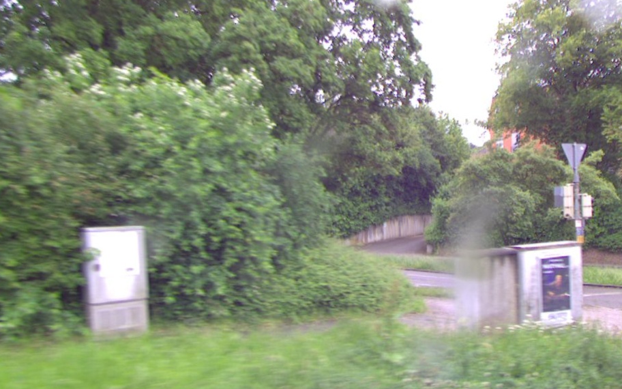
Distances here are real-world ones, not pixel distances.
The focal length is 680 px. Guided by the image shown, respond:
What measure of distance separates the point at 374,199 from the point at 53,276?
42.2 meters

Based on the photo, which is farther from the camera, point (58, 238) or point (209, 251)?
point (209, 251)

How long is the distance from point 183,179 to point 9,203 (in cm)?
238

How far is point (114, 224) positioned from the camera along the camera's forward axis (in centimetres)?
1007

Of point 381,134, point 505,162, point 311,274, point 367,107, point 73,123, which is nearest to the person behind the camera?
point 73,123

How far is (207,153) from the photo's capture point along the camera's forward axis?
34.5 ft

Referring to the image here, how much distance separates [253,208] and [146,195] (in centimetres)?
167

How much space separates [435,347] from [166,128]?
542cm

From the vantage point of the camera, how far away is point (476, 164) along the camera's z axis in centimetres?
3046

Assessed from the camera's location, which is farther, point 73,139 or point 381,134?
point 381,134

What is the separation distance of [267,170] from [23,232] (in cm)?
508

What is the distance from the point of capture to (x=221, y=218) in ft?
33.3

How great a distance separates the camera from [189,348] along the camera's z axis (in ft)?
20.7

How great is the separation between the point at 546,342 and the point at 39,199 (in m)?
6.30

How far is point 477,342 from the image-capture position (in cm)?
625

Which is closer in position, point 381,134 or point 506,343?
point 506,343

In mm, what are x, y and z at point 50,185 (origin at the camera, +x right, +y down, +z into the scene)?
(-3229, -90, 8840)

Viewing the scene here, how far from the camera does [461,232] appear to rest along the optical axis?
144 ft

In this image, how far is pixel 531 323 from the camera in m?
7.17

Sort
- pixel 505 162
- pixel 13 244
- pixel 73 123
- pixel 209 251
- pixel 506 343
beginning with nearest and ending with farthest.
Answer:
pixel 506 343, pixel 13 244, pixel 73 123, pixel 209 251, pixel 505 162

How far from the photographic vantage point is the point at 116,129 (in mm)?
9878

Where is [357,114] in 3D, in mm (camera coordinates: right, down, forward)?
(1561, -2521, 22559)

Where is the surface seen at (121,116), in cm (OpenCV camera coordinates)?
(-268, -106, 1009)
